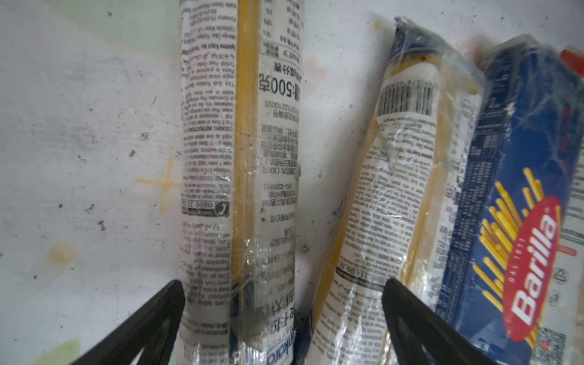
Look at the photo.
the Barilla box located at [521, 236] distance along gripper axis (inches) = 1.2
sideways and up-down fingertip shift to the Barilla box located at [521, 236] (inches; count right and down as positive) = [5.6, -0.1]
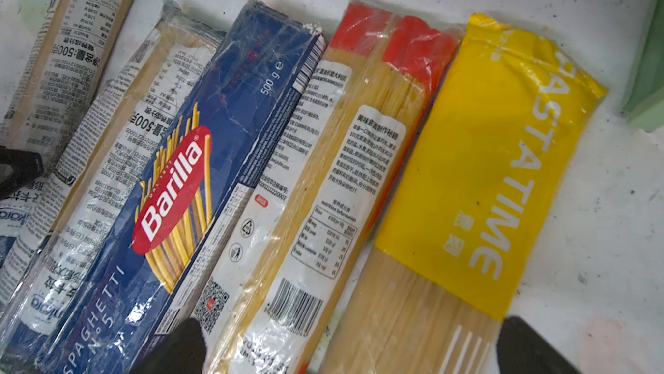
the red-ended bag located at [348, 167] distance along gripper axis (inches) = 4.2
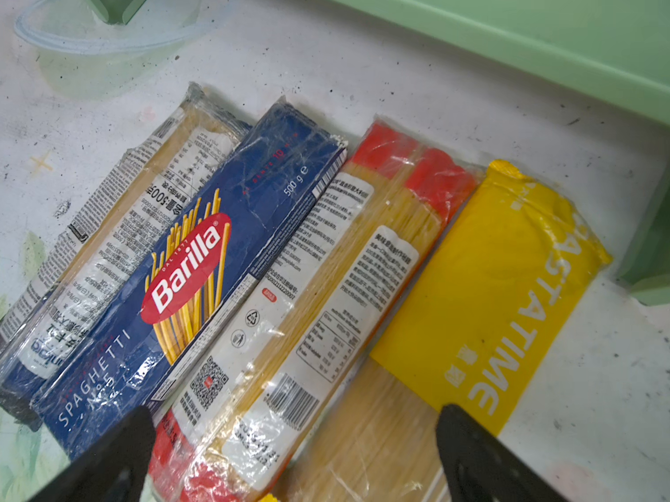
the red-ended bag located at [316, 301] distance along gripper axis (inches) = 3.7
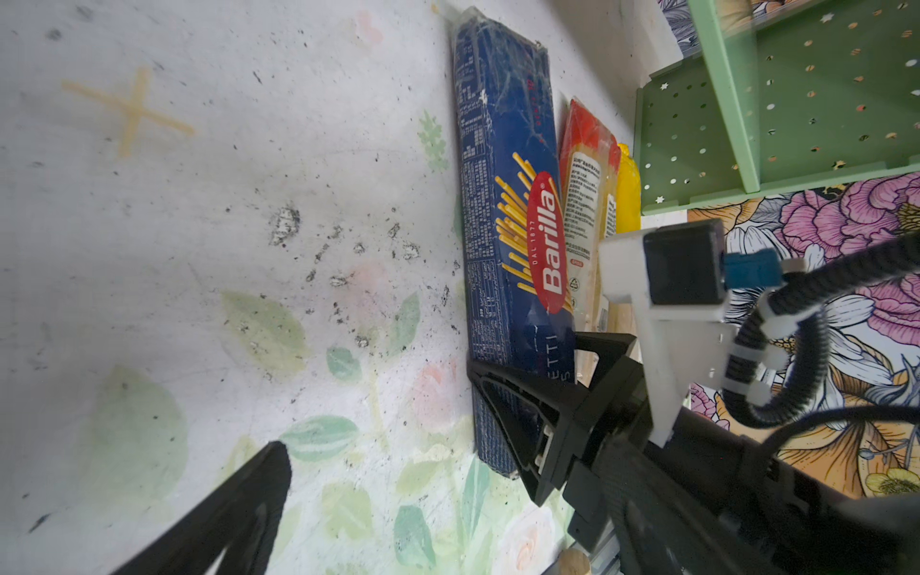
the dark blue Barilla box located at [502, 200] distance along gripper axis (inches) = 5.3
